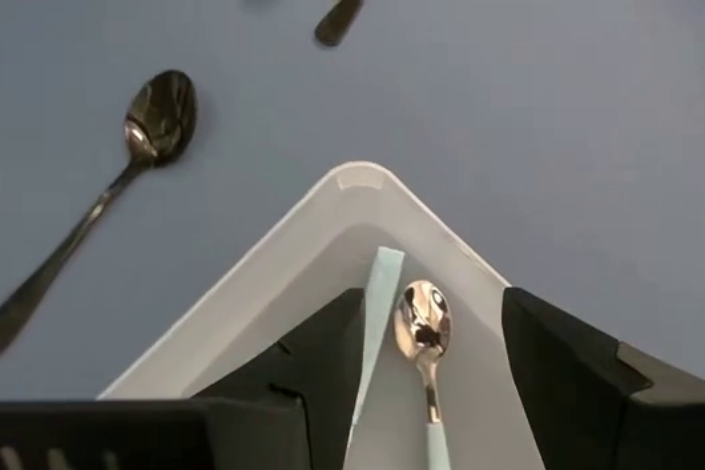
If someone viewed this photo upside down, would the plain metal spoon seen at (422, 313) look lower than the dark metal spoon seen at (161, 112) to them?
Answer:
no
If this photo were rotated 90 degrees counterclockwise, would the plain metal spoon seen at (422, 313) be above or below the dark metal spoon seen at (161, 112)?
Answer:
above
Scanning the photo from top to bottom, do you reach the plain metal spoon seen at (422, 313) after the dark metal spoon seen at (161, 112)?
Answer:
yes
